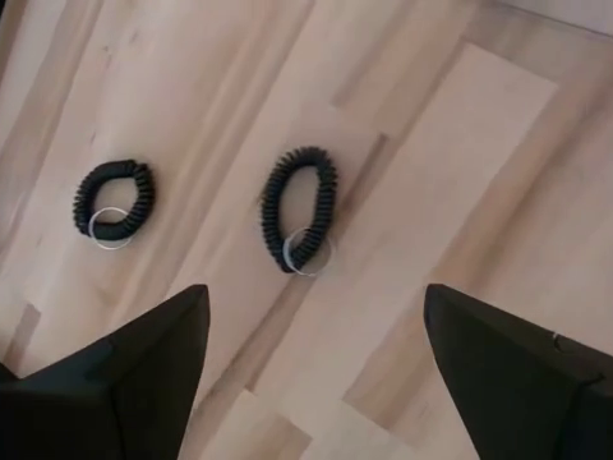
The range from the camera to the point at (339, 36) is 7.8 inches.
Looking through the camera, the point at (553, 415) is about 2.6 inches away.
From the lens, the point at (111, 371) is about 2.4 inches away.
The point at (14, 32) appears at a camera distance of 9.6 inches.
